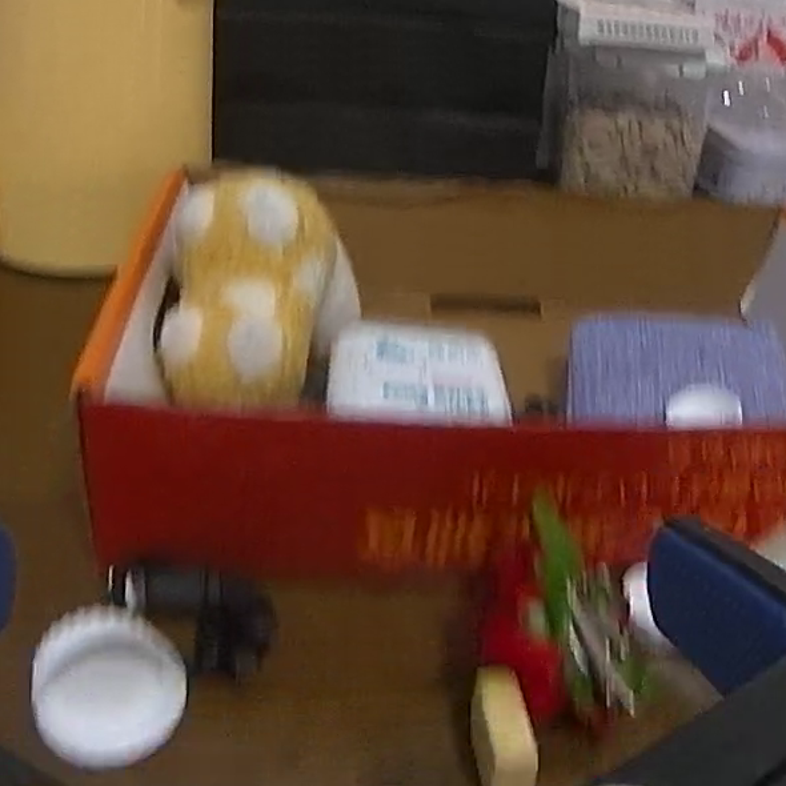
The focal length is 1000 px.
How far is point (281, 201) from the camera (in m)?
0.38
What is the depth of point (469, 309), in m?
0.52
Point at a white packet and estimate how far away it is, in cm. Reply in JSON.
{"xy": [417, 375], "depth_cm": 33.8}
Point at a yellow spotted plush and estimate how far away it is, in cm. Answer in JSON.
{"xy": [252, 289], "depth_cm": 36.8}
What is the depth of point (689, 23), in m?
0.60
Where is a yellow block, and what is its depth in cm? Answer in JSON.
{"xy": [504, 726], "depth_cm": 24.0}
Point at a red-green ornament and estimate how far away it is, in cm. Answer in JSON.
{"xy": [557, 634], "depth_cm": 25.4}
